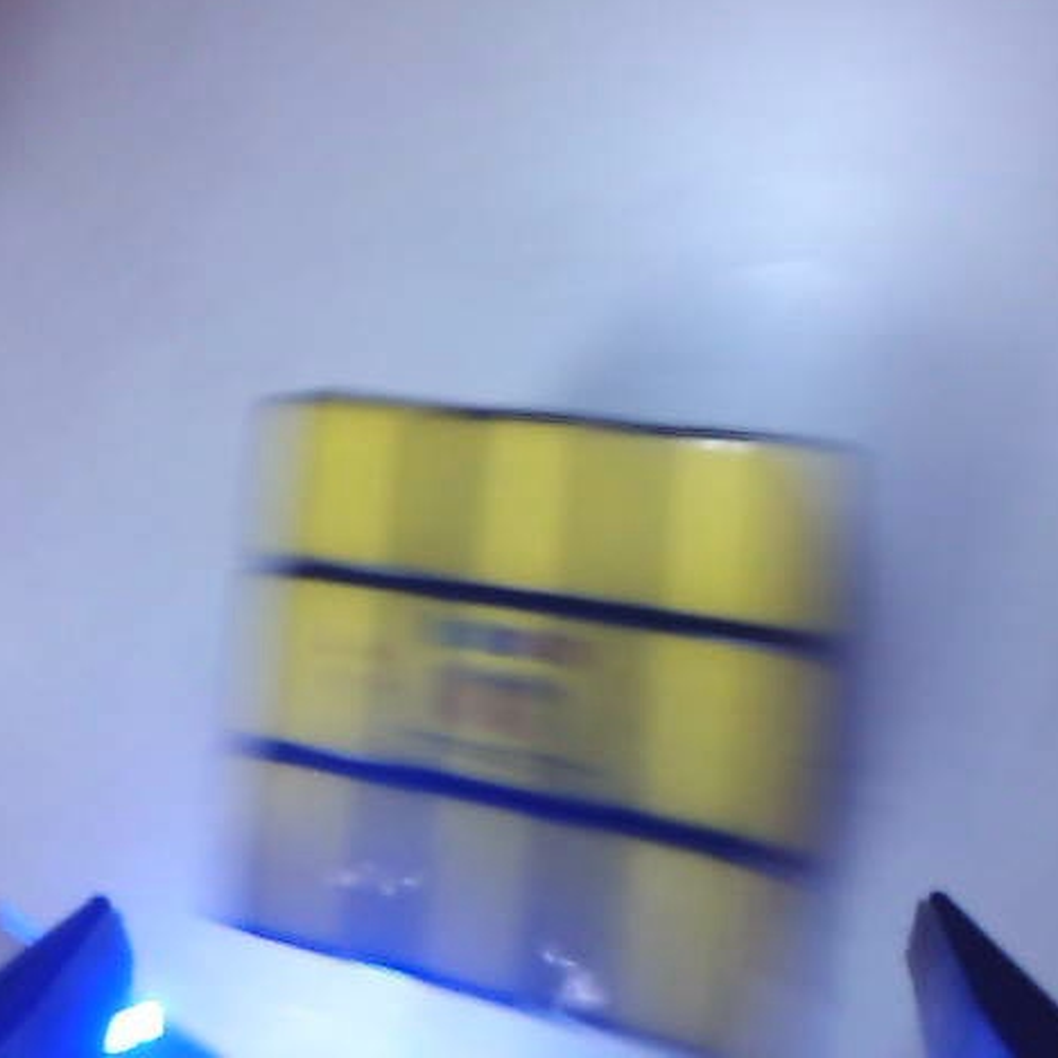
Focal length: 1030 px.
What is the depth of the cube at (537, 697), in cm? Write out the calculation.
Physical size ~ 5.8 cm
Edge pixels: (508, 997), (566, 416)
Size in the image = sqrt((566 - 508)**2 + (997 - 416)**2) = 584 px
Depth = focal length * physical size / size in the image = 1030 * 5.8 / 584 = 10.2 cm
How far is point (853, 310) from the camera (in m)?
0.157
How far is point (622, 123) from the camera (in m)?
0.169
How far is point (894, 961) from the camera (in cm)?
14.5
